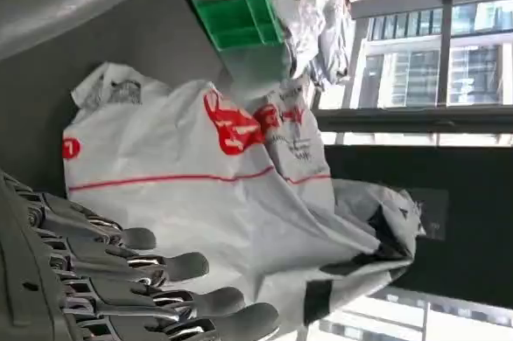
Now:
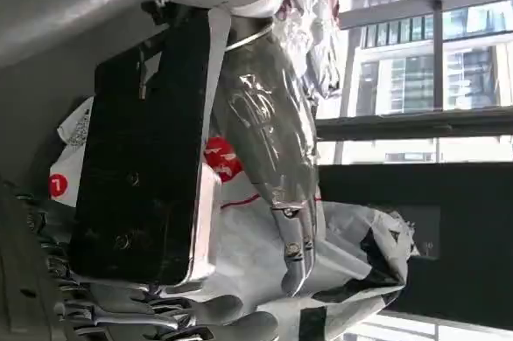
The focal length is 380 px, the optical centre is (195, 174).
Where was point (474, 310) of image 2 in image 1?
[475, 290]
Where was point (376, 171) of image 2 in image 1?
[382, 153]
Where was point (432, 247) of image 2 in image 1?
[438, 228]
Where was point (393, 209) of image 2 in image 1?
[403, 188]
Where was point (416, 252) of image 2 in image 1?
[422, 231]
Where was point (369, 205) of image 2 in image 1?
[379, 182]
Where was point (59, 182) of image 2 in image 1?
[72, 145]
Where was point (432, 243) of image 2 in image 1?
[439, 224]
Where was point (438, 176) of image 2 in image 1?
[444, 159]
